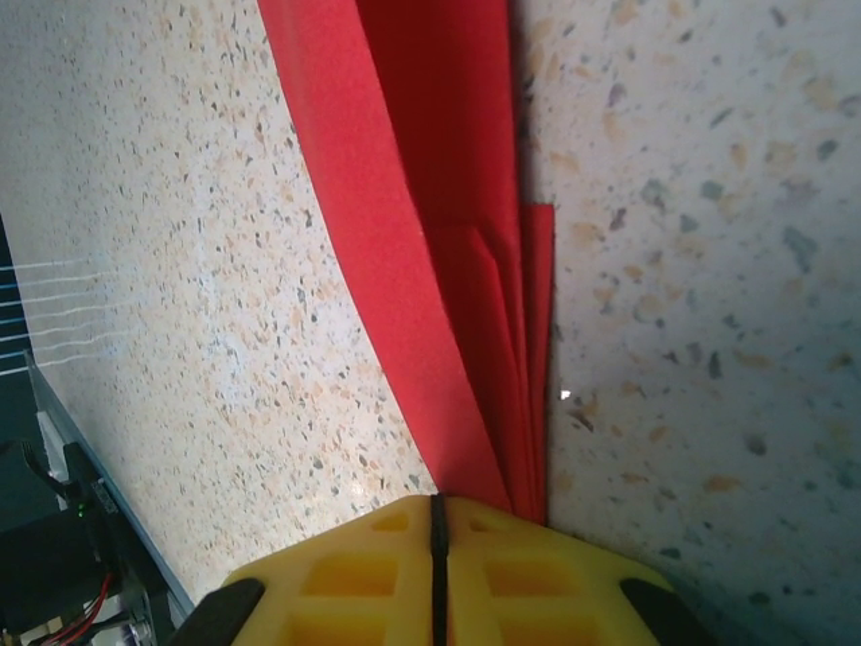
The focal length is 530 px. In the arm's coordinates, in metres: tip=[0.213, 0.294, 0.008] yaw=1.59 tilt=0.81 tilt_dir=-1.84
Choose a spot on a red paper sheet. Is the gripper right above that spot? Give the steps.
Red paper sheet: pixel (396, 84)
Spot straight below the gripper: (453, 516)
Gap right in the image ≈ 0.000 m
Gap up in the image ≈ 0.071 m
Image right, in the arm's axes = (cos(yaw), sin(yaw)) = (cos(1.59), sin(1.59)) = (-0.019, 1.000)
Image up, in the arm's axes = (-sin(yaw), cos(yaw)) = (-1.000, -0.019)
Move = gap right * image right + gap up * image up = 0.000 * (-0.019, 1.000) + 0.071 * (-1.000, -0.019) = (-0.071, -0.001) m
New position = tip + move = (0.213, 0.294) + (-0.071, -0.001) = (0.142, 0.293) m
Distance to move = sqrt((-0.071)^2 + (-0.001)^2) = 0.071 m
Lined up (within 0.02 m)? 0.071 >= 0.02, so no
